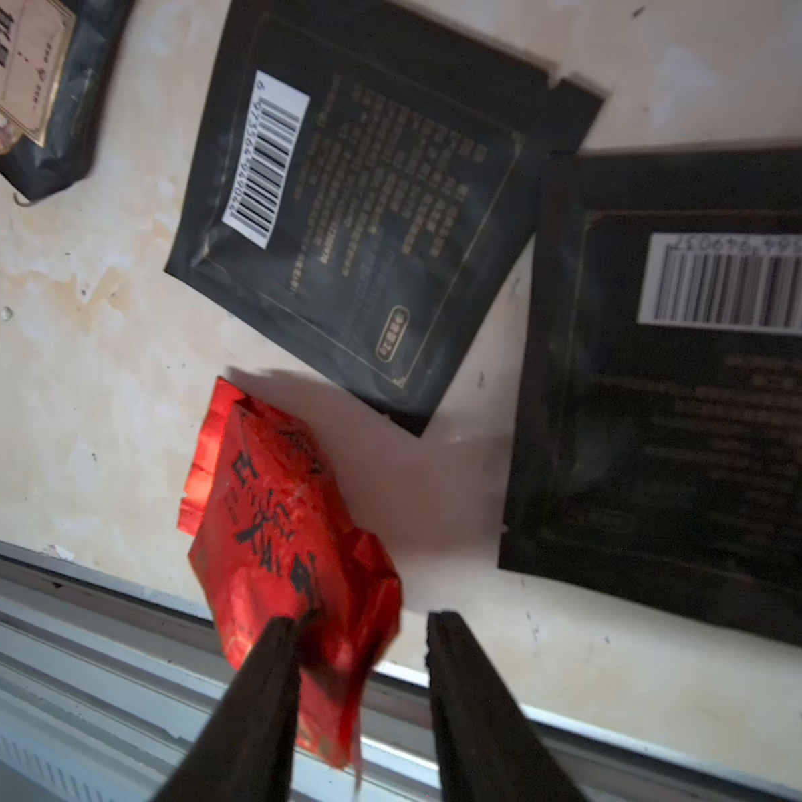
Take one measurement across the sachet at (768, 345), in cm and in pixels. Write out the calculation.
Physical size ≈ 9.1 cm
Opposite edges: (733, 628), (793, 148)
Size in the image = √((793 - 733)² + (628 - 148)²) = 484 px
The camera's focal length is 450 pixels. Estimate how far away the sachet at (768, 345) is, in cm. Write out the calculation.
Distance = focal length × physical size / size in the image = 450 × 9.1 / 484 = 8.5 cm
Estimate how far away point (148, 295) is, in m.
0.151
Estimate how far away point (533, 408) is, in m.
0.107
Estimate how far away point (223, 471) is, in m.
0.124
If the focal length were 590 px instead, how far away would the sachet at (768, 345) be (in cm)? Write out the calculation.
Distance = focal length × physical size / size in the image = 590 × 9.1 / 484 = 11.1 cm
